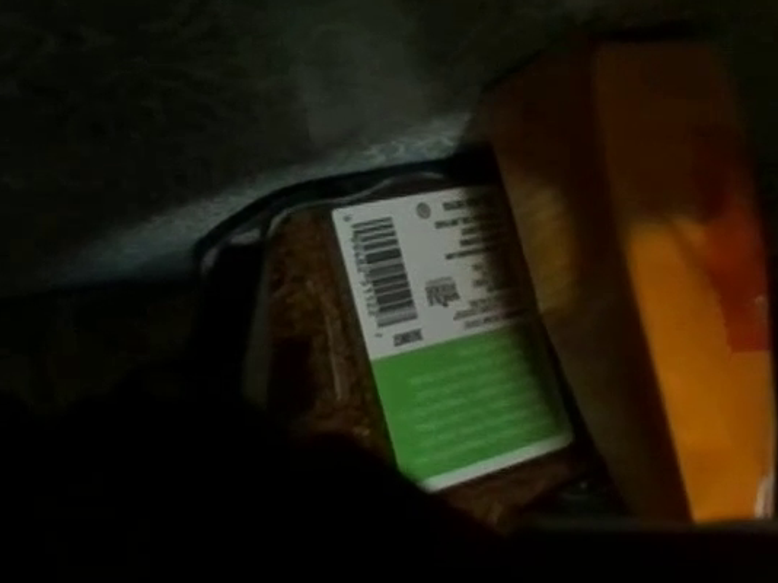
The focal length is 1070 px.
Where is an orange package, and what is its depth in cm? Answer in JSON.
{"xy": [611, 118], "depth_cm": 19.5}
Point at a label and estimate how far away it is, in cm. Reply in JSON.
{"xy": [462, 370], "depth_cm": 25.6}
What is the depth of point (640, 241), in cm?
19.1
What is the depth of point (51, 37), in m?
0.134
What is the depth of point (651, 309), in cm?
18.8
